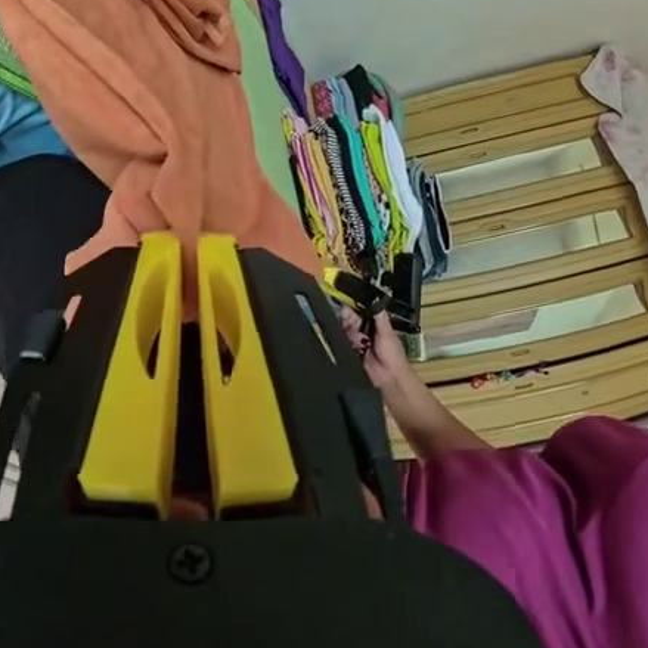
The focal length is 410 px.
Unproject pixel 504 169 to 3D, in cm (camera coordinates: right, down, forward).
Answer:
(111.7, -84.8, 231.6)

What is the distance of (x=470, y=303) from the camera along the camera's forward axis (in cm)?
237.9

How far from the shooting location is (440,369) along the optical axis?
7.745ft

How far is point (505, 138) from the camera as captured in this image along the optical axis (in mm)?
2265

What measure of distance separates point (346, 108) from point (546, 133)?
4.210 feet

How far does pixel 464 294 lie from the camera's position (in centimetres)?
239.0

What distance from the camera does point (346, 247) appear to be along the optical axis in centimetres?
117.1

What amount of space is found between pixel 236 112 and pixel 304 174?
41.4 centimetres

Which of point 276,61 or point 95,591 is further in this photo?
point 276,61

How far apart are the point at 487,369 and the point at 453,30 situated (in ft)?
5.868

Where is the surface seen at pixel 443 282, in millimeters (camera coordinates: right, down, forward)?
(698, -218, 2414)

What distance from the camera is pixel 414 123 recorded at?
94.25 inches

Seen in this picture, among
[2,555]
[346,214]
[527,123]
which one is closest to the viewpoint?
[2,555]

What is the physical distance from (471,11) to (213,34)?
1798 mm

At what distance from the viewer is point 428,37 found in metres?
1.880

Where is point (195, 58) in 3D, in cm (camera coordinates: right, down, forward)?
(-20.4, -47.0, 60.9)

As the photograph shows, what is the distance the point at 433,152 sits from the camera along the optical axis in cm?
236.5

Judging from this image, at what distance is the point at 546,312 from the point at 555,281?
0.587 feet

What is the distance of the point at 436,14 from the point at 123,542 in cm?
231.7

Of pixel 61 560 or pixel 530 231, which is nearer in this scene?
pixel 61 560

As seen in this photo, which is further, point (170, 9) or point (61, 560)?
point (170, 9)

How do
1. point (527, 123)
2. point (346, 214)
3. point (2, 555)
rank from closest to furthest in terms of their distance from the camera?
point (2, 555)
point (346, 214)
point (527, 123)

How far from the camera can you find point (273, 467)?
0.072 m
